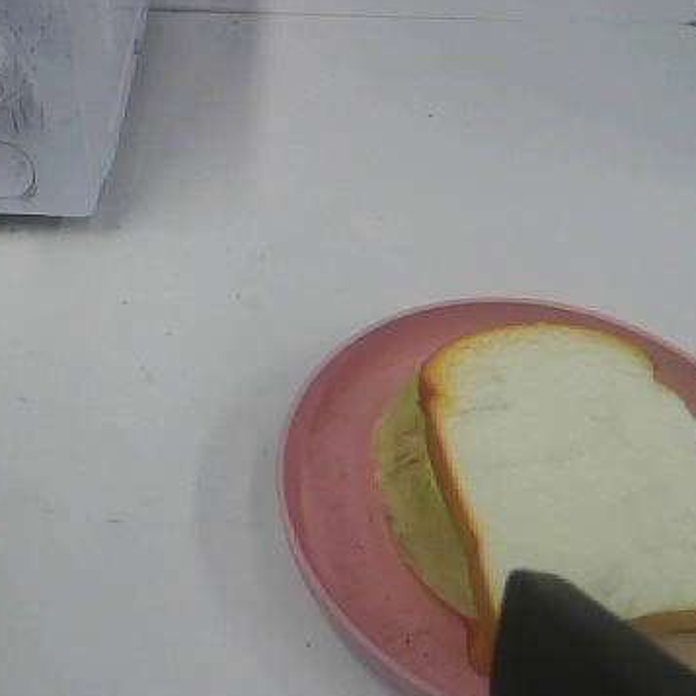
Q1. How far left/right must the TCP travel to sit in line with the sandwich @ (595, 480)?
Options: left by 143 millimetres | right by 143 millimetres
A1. right by 143 millimetres

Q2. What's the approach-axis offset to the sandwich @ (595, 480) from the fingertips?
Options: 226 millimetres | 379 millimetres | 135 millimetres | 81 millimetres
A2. 226 millimetres

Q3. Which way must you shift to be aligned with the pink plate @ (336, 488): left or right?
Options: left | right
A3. right

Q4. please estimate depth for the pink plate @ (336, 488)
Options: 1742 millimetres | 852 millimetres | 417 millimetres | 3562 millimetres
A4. 417 millimetres

